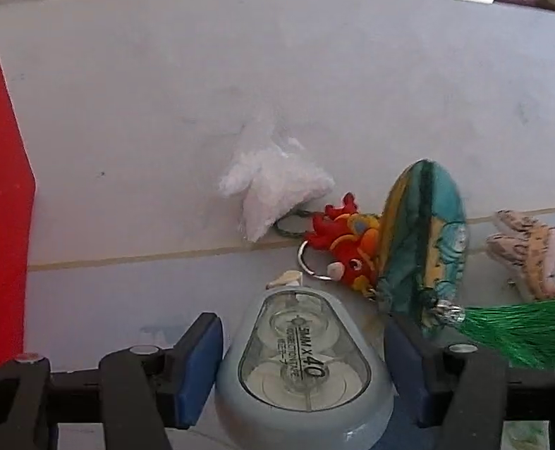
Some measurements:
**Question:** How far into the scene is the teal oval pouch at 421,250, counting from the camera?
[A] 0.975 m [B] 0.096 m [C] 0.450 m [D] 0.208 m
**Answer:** D

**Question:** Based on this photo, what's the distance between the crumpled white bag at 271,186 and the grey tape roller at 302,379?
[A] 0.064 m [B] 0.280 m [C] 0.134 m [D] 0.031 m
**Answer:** C

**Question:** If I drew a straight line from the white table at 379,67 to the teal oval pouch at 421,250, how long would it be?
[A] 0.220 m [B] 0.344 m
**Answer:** A

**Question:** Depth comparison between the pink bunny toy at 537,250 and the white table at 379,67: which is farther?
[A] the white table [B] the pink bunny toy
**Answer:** A

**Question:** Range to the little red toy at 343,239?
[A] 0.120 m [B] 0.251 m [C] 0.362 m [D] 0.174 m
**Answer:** B

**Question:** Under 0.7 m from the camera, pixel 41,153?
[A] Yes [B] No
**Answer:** A

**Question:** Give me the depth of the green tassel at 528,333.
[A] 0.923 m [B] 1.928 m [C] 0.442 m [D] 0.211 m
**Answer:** D

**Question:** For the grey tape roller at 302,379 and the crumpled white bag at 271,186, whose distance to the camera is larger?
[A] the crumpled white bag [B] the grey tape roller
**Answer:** A

